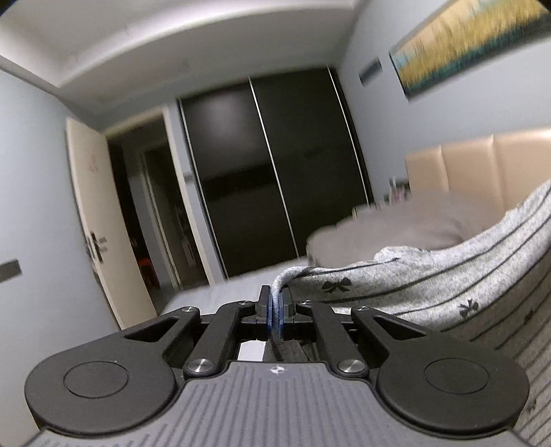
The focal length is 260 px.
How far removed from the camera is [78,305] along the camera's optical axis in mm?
1310

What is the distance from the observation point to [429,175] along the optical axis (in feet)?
5.144

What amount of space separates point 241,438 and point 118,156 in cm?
377.3

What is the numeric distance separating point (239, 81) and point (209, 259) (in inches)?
72.37

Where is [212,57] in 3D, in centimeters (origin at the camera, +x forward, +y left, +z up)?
(189.0, 59.6, 154.5)

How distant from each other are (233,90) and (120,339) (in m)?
2.681

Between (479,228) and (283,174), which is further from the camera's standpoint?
(283,174)

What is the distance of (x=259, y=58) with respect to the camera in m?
2.145

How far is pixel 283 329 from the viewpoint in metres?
0.098

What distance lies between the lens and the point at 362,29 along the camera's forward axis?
168.8 centimetres

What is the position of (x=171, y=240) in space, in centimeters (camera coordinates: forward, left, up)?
(362.0, 161.1, -19.2)

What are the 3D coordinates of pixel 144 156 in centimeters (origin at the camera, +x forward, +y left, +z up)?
(316.6, 189.2, 101.0)

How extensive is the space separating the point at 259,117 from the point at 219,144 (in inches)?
18.84

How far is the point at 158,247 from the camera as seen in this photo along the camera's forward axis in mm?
3334

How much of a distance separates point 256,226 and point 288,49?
1845 mm

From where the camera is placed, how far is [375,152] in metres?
2.353

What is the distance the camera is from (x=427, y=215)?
1.066 meters

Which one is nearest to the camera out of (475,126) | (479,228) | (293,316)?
(293,316)

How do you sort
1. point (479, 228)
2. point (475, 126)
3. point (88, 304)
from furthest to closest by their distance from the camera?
point (88, 304), point (475, 126), point (479, 228)

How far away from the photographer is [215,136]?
2348 millimetres

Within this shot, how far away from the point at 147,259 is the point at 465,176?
3.824 metres

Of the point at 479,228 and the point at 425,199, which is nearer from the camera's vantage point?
the point at 479,228
